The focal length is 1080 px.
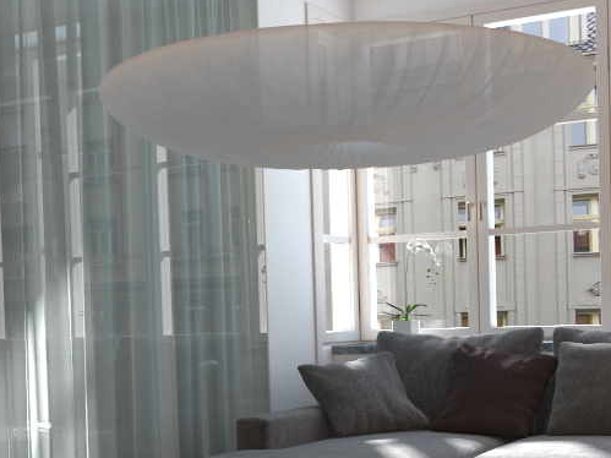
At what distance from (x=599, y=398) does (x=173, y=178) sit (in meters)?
1.96

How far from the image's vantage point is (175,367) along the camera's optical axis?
4.41 m

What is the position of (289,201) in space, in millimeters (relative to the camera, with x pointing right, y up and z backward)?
(-76, 129, -5314)

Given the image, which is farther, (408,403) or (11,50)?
(408,403)

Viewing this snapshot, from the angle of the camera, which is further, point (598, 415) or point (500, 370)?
point (500, 370)

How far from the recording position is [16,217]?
3.71 m

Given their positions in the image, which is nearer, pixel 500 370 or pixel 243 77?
pixel 243 77

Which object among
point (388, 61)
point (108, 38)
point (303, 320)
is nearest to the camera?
point (388, 61)

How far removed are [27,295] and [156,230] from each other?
772mm

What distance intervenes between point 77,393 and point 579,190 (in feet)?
197

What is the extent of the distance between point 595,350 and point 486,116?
73.8 inches

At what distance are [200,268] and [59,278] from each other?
2.84 feet

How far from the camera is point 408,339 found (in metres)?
5.09

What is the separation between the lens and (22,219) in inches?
147

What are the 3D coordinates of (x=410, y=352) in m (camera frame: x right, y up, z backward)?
(0.49, -0.57, -5.01)

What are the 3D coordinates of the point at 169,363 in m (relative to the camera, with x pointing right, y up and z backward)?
(-0.55, -0.54, -4.38)

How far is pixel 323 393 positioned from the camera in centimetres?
471

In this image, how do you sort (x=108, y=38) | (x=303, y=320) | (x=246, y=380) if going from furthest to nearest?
(x=303, y=320)
(x=246, y=380)
(x=108, y=38)

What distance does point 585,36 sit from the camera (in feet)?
203

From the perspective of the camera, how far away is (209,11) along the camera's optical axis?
4833mm

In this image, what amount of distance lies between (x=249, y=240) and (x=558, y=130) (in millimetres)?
59756

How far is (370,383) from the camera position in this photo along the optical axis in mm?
4774

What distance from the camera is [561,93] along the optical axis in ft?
9.85
